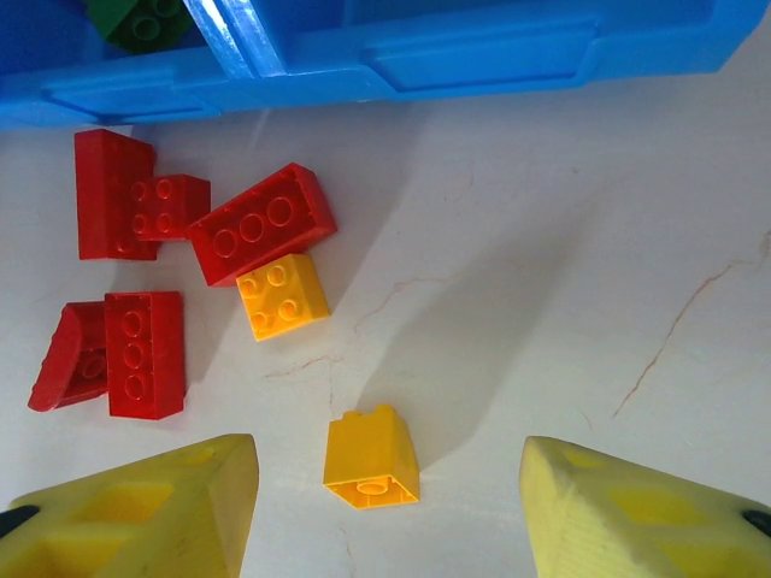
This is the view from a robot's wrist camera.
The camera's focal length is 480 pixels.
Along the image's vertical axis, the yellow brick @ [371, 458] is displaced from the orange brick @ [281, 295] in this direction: down.
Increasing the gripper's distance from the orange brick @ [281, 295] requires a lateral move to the right.
